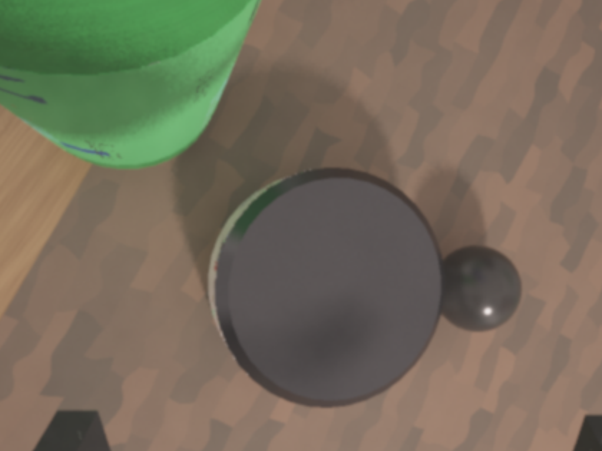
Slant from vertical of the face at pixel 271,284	90°
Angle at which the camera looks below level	76°
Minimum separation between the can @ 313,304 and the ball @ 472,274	0.4 cm
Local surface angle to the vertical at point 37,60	0°
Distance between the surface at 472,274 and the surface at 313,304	6.5 cm
